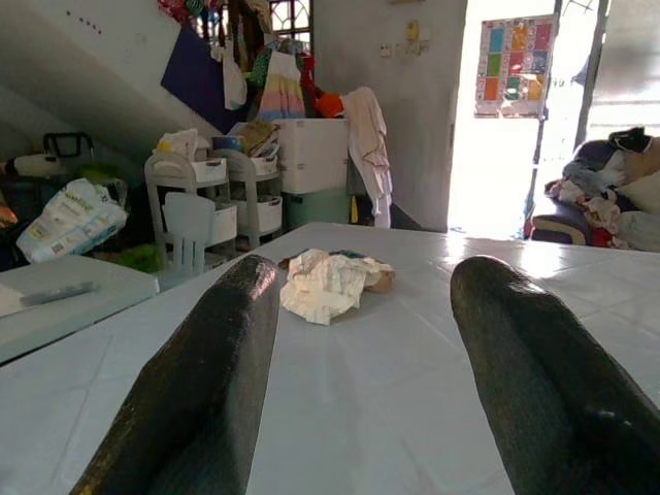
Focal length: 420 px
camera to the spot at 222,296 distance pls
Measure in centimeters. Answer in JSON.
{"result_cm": 7.6}
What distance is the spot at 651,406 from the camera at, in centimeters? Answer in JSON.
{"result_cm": 6.2}
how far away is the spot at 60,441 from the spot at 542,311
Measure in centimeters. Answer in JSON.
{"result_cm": 32.4}
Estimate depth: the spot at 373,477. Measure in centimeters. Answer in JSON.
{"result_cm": 25.1}
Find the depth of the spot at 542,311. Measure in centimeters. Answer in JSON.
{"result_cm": 7.2}
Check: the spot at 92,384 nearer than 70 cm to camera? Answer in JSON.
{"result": true}
